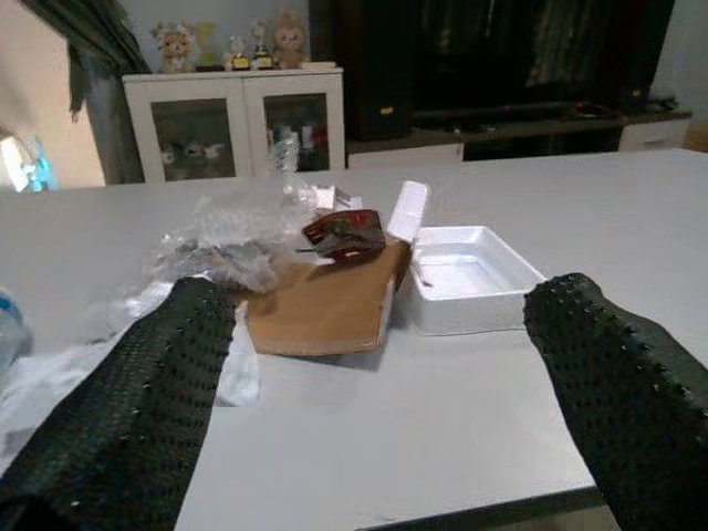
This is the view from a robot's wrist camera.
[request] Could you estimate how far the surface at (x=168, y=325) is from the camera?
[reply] 7.3 centimeters
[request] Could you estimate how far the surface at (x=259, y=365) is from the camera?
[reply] 28.4 centimeters
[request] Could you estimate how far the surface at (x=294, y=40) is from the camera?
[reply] 147.5 centimeters
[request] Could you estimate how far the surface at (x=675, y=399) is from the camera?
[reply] 6.1 centimeters
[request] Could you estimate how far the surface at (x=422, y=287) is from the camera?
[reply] 32.6 centimeters
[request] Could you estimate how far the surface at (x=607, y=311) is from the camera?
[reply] 8.0 centimeters
